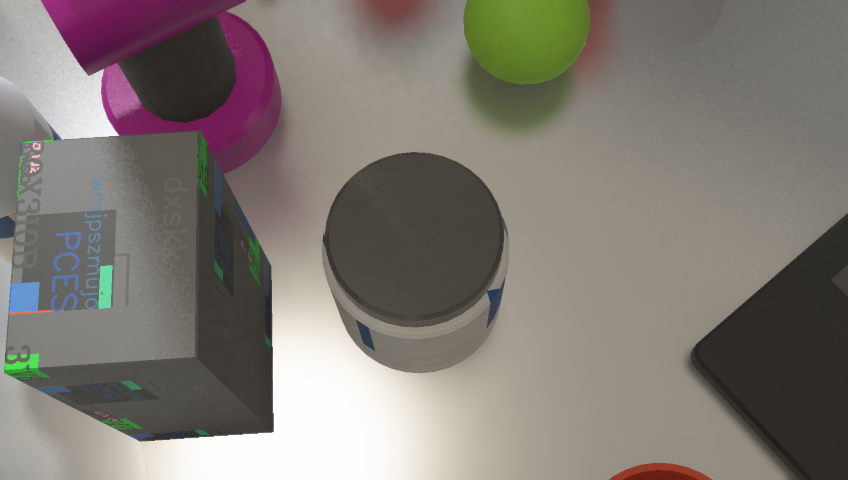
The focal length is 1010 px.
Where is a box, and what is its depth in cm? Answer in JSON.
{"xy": [140, 288], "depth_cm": 36.3}
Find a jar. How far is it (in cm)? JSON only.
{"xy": [416, 261], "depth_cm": 43.9}
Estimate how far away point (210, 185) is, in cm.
39.7
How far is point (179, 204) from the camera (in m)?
0.373
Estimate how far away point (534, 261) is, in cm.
54.2
